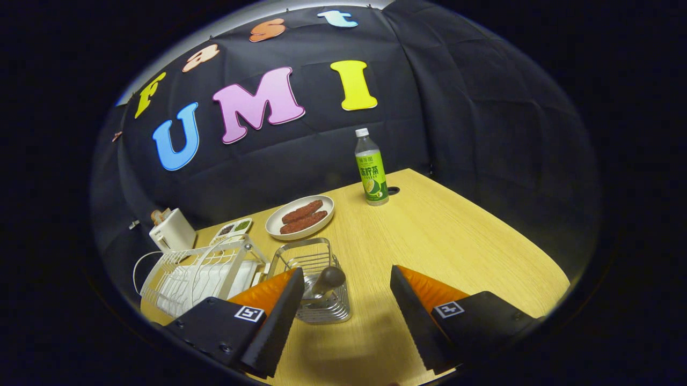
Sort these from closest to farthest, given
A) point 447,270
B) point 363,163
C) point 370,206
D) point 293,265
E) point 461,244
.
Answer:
point 447,270 < point 461,244 < point 293,265 < point 363,163 < point 370,206

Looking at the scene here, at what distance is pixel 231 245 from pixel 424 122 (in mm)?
919

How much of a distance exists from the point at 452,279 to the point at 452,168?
706mm

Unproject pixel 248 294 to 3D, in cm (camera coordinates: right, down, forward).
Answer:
(-6.8, 7.3, 8.8)

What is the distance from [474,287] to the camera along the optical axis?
159mm

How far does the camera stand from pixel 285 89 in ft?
1.751

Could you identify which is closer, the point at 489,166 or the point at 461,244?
the point at 461,244

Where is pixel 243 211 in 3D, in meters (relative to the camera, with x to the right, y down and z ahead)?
(-0.458, 0.058, 0.673)

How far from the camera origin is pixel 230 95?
47.3 cm

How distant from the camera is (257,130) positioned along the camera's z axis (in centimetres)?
57.3

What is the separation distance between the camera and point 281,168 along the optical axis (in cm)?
65.2

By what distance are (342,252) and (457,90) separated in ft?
2.659

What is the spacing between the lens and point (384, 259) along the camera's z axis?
0.860ft

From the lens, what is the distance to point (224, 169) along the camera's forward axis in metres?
0.588

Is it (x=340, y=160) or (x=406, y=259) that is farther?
(x=340, y=160)

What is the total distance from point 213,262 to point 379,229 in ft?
1.479

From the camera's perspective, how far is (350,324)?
0.541ft
